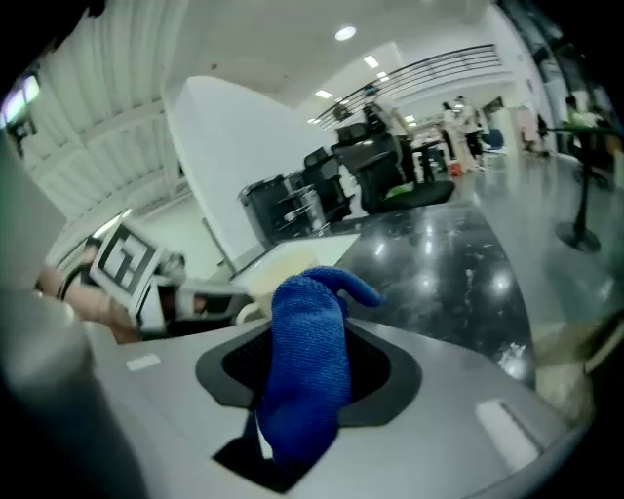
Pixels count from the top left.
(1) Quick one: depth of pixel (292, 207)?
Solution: 165.0 cm
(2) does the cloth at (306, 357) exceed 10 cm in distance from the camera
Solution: No
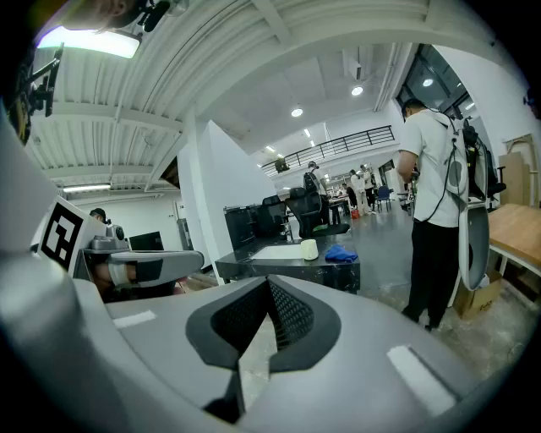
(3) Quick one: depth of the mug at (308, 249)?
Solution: 64.1 cm
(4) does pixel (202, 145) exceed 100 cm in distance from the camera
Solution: Yes
